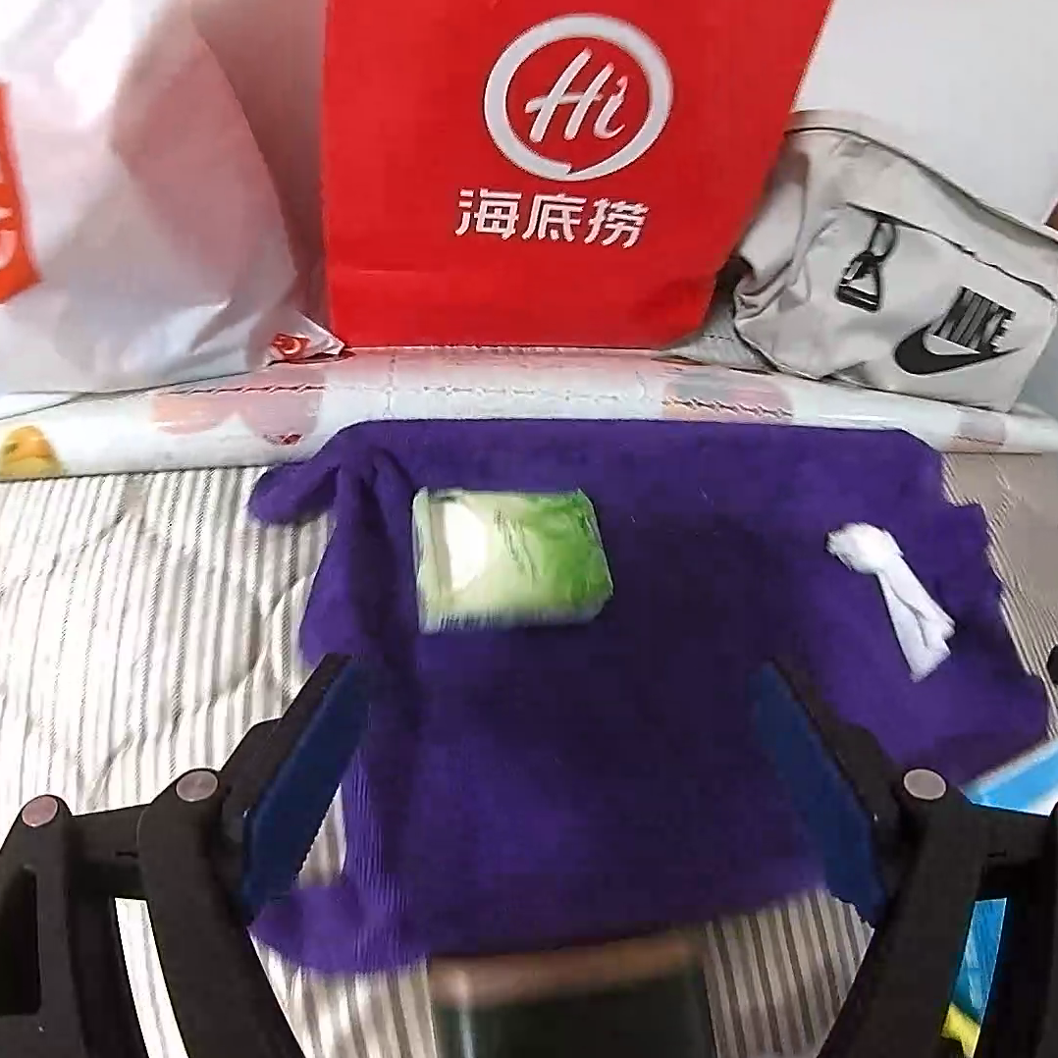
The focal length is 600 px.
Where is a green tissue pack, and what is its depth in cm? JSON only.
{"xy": [514, 558], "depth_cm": 23.2}
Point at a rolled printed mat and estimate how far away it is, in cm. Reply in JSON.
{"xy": [475, 401], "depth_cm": 26.7}
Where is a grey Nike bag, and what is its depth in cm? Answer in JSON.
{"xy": [897, 293], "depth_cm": 33.0}
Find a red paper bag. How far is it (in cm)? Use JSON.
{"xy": [563, 117], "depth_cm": 23.1}
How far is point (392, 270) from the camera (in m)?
0.287
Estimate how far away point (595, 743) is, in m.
0.223
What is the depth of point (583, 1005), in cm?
12.0
